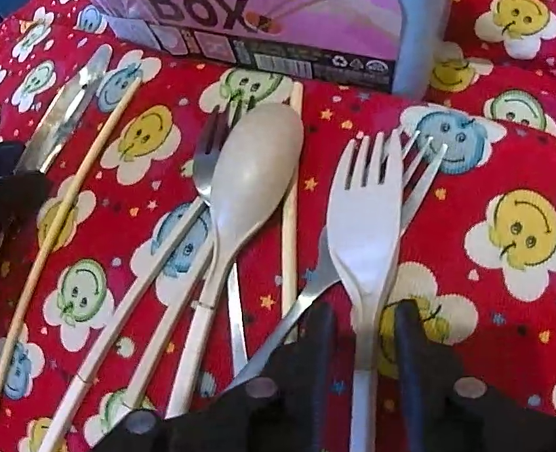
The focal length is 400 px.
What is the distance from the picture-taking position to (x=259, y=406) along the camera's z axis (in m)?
0.074

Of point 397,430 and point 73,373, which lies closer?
point 397,430

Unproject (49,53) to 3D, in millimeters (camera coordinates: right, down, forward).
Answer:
(-162, -111, 224)

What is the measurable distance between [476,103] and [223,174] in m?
0.115

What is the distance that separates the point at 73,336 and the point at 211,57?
14.0 centimetres

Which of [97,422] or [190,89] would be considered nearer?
[97,422]

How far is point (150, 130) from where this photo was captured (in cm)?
17.2

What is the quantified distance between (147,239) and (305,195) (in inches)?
2.58

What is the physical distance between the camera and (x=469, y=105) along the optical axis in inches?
6.28

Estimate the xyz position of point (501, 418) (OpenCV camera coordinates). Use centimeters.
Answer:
(4.0, 3.7, 6.1)

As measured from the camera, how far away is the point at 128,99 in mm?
182

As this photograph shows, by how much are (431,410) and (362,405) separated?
4.4cm

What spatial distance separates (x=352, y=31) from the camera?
0.426ft

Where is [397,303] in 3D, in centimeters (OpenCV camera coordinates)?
(3.7, 2.5, 12.1)

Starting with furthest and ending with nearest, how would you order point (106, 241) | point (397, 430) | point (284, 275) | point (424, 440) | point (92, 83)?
1. point (92, 83)
2. point (106, 241)
3. point (284, 275)
4. point (397, 430)
5. point (424, 440)

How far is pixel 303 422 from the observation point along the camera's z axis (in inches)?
2.88

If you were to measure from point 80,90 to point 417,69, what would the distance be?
0.173 metres

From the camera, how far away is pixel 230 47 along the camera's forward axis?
0.541 ft

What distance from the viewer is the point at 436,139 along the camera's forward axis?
0.136 metres

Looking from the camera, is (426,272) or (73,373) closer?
(426,272)

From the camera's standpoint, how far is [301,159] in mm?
148

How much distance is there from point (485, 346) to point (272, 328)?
0.227 feet

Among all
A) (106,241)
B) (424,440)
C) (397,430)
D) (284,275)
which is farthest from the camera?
(106,241)
